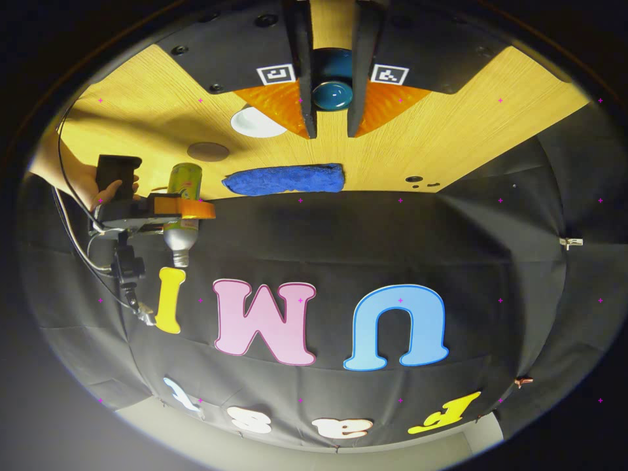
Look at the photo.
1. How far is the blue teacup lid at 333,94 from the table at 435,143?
about 36.2 cm
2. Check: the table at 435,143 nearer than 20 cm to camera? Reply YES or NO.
NO
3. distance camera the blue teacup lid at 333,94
about 8.6 cm
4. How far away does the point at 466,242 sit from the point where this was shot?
about 56.7 cm
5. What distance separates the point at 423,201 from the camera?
about 64.2 cm
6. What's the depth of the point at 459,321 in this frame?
about 50.2 cm
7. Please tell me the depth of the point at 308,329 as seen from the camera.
about 59.7 cm
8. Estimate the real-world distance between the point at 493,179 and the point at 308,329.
about 90.3 cm
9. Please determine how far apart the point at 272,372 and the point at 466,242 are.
about 84.1 cm
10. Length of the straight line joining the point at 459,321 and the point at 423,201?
about 48.5 cm
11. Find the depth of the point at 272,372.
about 58.6 cm
